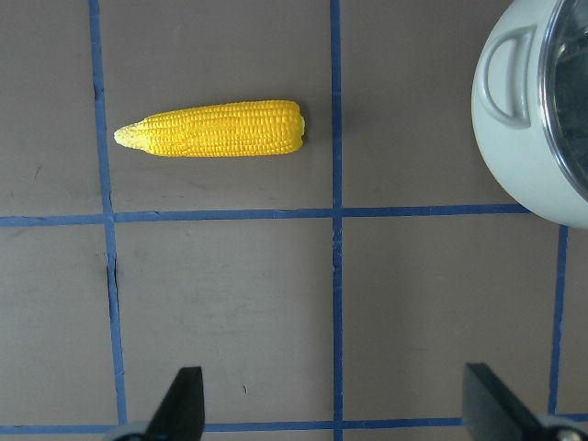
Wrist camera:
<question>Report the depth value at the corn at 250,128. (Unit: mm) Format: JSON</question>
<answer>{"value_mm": 393}</answer>
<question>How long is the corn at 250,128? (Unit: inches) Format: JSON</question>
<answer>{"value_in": 7}</answer>
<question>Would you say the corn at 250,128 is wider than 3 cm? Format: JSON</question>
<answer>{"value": true}</answer>
